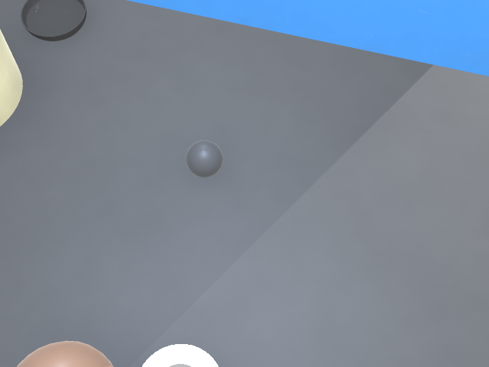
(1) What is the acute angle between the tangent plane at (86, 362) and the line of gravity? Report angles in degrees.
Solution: 40 degrees
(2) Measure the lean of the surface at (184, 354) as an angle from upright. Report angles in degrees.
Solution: 90 degrees
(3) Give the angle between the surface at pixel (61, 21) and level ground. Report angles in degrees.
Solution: 0 degrees
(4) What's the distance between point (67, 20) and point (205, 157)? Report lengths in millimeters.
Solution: 204 mm
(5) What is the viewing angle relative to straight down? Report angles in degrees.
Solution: 26 degrees
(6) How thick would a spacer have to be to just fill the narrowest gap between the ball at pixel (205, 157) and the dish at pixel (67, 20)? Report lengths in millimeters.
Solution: 164 mm
